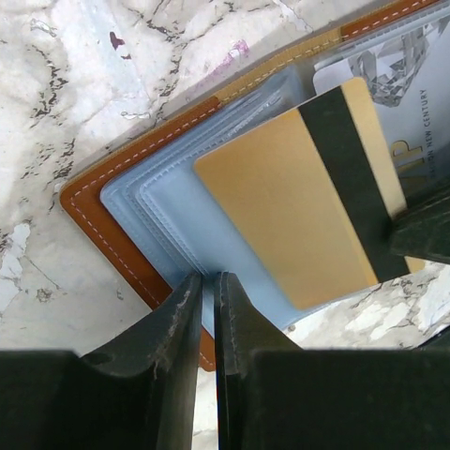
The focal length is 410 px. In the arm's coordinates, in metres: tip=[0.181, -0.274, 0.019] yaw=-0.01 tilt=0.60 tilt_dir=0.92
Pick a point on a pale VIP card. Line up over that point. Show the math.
Pale VIP card: pixel (431, 67)
Spot straight below the gripper: (201, 268)
Error right in the image ≈ 0.069 m
Error up in the image ≈ 0.073 m
Image right, in the arm's axes = (cos(yaw), sin(yaw)) = (cos(-0.01), sin(-0.01)) = (1.000, -0.010)
Image up, in the arm's axes = (-sin(yaw), cos(yaw)) = (0.010, 1.000)
Move = error right × image right + error up × image up = 0.069 × (1.000, -0.010) + 0.073 × (0.010, 1.000) = (0.070, 0.072) m
New position = tip + move = (0.181, -0.274) + (0.070, 0.072) = (0.251, -0.202) m
Length of the move = √(0.070² + 0.072²) = 0.100 m
Already lined up (within 0.02 m)? 0.100 ≥ 0.02, so no
